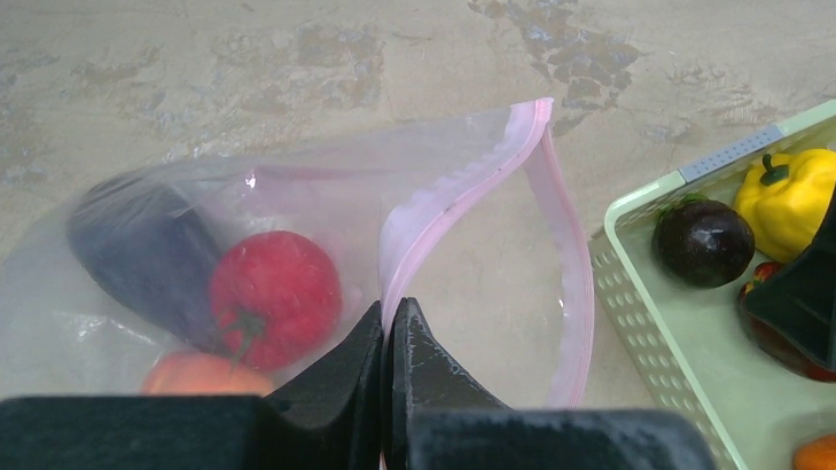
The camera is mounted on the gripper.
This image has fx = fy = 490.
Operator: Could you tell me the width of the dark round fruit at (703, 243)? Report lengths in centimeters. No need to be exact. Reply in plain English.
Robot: From the image, the width of the dark round fruit at (703, 243) is estimated at 6 centimeters.
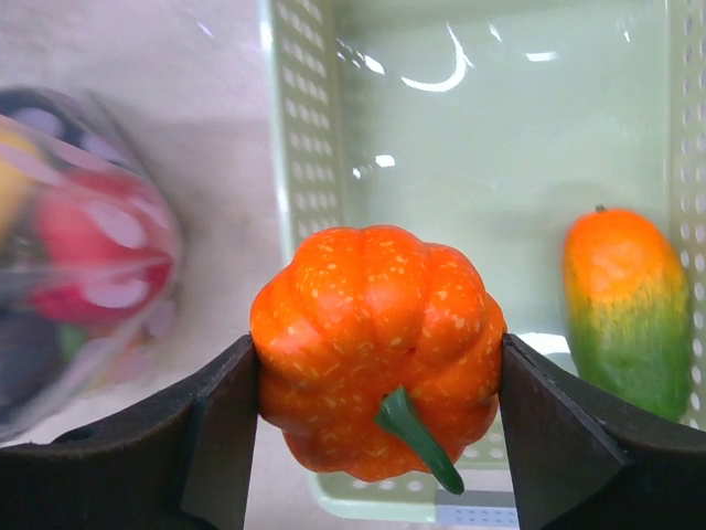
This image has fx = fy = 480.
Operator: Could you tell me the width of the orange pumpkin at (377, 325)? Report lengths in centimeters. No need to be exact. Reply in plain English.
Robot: From the image, the width of the orange pumpkin at (377, 325) is estimated at 7 centimeters.
